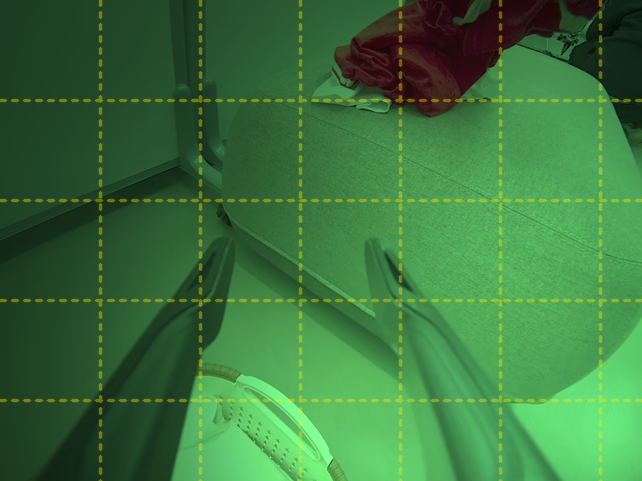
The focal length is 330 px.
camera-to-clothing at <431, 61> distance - 16 in
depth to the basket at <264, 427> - 14 in
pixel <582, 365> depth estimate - 14 in
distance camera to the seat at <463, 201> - 15 in
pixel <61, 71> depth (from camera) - 19 in
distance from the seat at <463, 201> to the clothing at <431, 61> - 7 in
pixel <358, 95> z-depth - 17 in
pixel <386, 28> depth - 16 in
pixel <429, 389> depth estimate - 3 in
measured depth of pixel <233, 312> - 23 in
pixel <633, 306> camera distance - 13 in
